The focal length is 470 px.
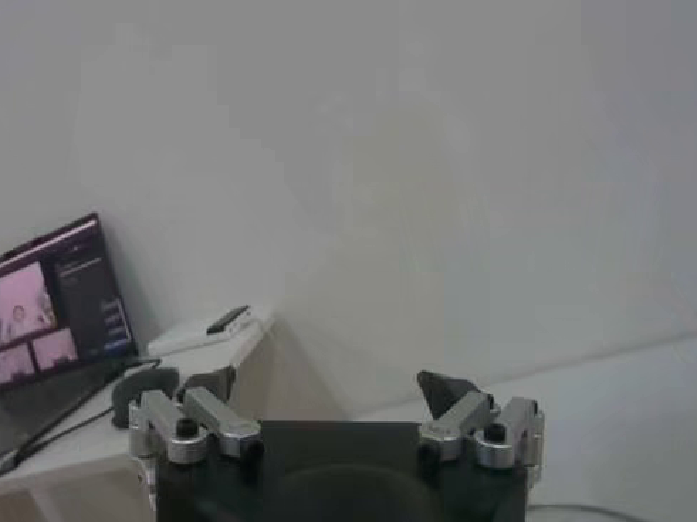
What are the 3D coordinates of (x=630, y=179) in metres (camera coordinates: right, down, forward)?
(0.350, -0.101, 0.608)

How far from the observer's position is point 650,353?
0.619m

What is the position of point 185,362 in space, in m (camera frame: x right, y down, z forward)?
(-0.232, 0.144, 0.644)

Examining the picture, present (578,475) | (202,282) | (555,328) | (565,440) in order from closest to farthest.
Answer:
(578,475), (565,440), (555,328), (202,282)

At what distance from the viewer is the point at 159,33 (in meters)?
0.675

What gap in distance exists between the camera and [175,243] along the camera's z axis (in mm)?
749

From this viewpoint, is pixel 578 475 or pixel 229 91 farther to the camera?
pixel 229 91

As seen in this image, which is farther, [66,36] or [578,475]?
[66,36]

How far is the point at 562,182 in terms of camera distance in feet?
2.043

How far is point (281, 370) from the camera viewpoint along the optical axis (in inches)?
30.03

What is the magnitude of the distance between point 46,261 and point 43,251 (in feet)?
0.061

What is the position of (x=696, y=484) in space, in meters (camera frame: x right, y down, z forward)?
(0.303, 0.195, 0.431)

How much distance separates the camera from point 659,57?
57.3cm

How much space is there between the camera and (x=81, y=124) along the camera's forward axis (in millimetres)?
733

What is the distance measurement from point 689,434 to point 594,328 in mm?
191

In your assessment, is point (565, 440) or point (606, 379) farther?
point (606, 379)

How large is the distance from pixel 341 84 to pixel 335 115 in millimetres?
42

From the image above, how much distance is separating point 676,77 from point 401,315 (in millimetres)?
443

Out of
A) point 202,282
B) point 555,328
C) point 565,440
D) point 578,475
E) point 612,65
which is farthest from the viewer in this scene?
point 202,282

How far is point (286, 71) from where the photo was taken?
2.145ft

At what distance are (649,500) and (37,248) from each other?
3.054 ft

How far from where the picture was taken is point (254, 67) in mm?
660

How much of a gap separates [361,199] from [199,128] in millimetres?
271
